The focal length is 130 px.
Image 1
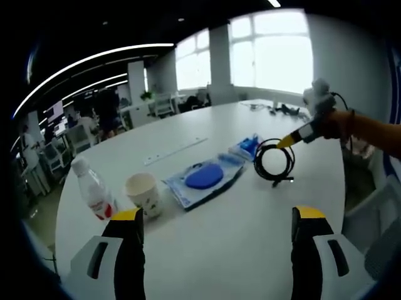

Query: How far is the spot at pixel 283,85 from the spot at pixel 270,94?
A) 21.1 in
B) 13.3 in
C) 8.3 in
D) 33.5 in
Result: B
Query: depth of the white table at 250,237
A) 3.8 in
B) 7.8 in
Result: B
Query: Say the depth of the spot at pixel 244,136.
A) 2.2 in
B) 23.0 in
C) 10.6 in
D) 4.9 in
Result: B
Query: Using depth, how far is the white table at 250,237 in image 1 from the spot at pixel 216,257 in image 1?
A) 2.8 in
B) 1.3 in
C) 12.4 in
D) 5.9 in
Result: A
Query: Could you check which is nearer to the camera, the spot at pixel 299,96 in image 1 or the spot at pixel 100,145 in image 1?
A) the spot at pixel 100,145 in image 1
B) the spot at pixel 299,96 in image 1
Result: A
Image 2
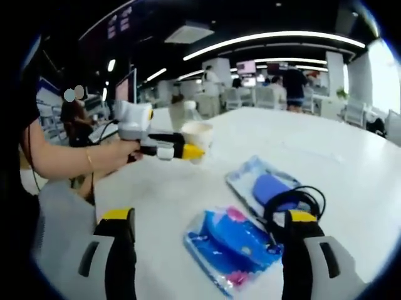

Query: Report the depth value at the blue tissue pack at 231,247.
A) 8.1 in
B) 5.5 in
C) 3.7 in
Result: B
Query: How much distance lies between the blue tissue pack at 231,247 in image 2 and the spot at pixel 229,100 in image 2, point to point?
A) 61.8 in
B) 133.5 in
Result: B
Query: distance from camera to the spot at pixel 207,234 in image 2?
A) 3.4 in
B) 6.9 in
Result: B
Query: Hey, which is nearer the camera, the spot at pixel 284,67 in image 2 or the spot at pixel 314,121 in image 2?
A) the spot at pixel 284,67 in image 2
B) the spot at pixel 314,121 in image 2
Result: B
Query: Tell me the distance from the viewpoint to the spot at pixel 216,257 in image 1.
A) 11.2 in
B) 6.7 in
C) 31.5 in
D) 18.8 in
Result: B
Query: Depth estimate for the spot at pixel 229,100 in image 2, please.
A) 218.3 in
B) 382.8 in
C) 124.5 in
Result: C
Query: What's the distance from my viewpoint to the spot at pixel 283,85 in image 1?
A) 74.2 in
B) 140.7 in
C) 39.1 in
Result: A
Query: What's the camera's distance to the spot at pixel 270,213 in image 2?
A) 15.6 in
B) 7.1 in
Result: B
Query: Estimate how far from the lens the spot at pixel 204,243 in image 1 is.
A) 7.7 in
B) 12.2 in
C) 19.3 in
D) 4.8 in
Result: A
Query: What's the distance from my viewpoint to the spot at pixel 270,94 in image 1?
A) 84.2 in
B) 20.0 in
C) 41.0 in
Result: A
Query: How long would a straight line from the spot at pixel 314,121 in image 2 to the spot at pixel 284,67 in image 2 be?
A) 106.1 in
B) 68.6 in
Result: A
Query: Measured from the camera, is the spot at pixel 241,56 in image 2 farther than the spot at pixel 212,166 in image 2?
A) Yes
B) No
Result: A
